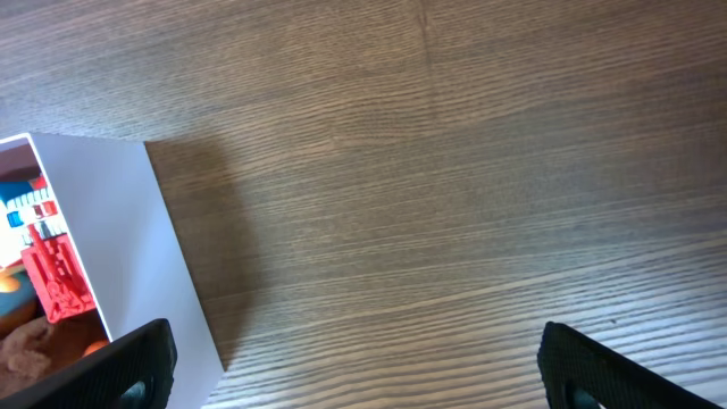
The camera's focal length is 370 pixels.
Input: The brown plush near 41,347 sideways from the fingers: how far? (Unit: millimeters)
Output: Left by 204 millimeters
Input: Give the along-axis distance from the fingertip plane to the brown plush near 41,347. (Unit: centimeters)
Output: 10.1 centimeters
